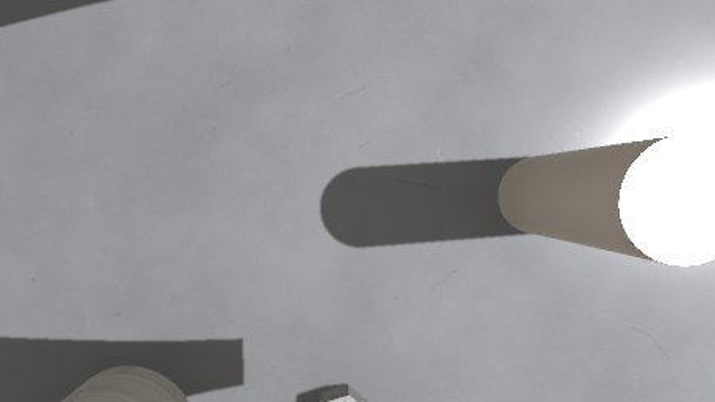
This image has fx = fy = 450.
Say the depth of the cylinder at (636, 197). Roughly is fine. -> Its depth is about 0.11 m.
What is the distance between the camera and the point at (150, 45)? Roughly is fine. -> I'd say 0.17 m.
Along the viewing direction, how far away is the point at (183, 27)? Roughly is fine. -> The depth is 0.17 m.
